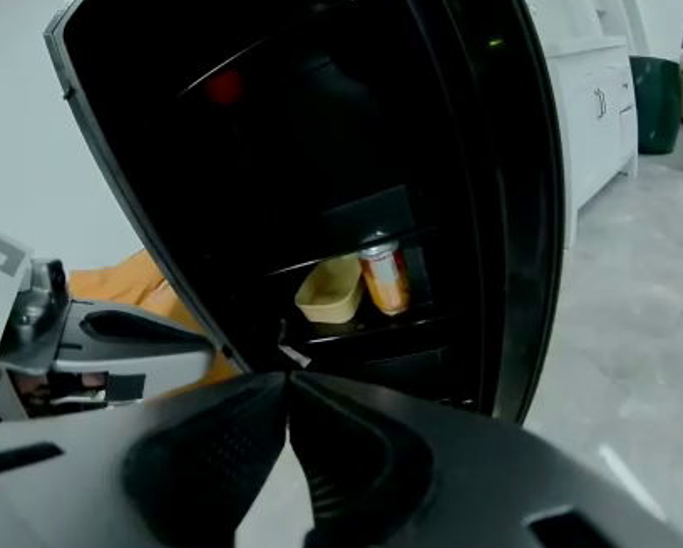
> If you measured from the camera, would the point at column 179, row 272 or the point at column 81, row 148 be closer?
point at column 179, row 272
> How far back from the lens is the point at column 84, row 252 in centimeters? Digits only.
77.1
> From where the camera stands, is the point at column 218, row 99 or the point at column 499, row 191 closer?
point at column 499, row 191
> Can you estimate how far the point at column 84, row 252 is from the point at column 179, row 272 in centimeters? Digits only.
108.4
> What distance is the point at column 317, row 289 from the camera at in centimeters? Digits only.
48.0
